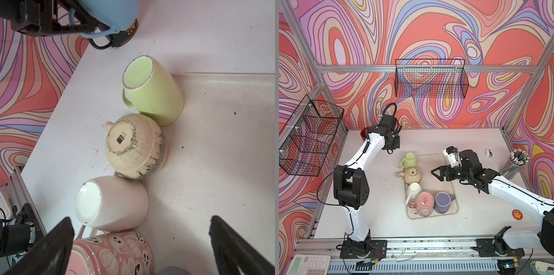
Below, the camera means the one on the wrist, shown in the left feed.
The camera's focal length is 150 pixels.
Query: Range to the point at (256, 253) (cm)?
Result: It's roughly 6.4 centimetres from the lens.
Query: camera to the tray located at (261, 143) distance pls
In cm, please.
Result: 20.9 centimetres or so.
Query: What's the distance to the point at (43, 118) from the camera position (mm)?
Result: Its depth is about 635 millimetres.
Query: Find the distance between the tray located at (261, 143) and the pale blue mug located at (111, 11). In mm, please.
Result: Approximately 290 millimetres.
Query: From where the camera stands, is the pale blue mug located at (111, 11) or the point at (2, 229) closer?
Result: It looks like the pale blue mug located at (111, 11) is nearer.
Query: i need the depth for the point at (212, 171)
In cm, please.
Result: That's 23.1 centimetres.
